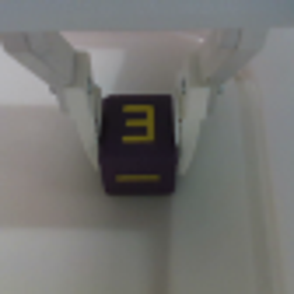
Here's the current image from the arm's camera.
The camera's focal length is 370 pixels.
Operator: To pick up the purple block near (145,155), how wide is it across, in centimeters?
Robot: That'd be about 3.4 cm.
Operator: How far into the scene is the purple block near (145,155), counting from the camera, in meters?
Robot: Roughly 0.167 m.
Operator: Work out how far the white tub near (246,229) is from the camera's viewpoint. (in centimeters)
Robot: Approximately 16.4 cm.
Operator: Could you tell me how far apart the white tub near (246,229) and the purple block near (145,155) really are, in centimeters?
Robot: The distance is about 5.6 cm.
